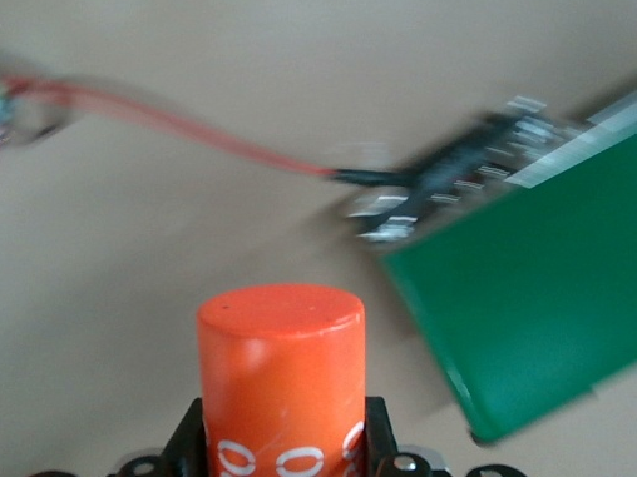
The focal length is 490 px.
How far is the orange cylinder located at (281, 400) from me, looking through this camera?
4.6 inches
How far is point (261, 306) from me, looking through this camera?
5.2 inches
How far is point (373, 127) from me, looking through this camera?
11.7 inches
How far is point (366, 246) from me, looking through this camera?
12.7 inches
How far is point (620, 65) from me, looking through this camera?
12.1 inches
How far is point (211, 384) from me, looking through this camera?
4.9 inches
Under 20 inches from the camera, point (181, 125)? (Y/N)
Y
